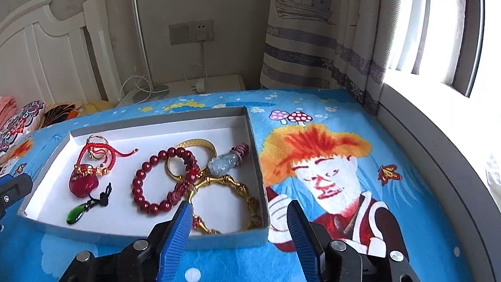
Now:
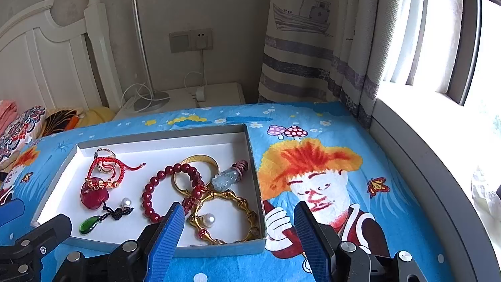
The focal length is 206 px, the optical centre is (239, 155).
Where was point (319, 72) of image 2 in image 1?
[322, 61]
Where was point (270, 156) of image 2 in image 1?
[273, 140]
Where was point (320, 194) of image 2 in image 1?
[328, 181]
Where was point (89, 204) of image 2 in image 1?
[77, 192]
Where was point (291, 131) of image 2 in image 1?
[295, 117]
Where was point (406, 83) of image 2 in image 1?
[412, 72]
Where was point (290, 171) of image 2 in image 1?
[295, 156]
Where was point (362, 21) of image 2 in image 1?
[366, 5]
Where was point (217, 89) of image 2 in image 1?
[218, 81]
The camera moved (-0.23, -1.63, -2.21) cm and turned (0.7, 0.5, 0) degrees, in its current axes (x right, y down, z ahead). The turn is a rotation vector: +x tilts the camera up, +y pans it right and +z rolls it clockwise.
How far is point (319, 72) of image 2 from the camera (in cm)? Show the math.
Match in image 1: (322, 61)
Lens distortion: too large to triangulate
Depth: about 50.1 cm
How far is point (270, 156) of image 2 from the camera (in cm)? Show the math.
Match in image 1: (273, 140)
Lens distortion: small
Without the rotation = (273, 140) rotated by (-0.7, -0.5, 0) degrees = (271, 143)
Parallax in y = 143 - 156 = -13 px
Pixels from centre = 143 - 155 = -12 px
Depth = (focal length * move down - pixels from centre * move ahead) / parallax = (206 * (-1.63) - (-12) * (-2.21)) / (-13) = (-335.78 - 26.52) / (-13) = -362.3 / (-13) = 27.9 cm
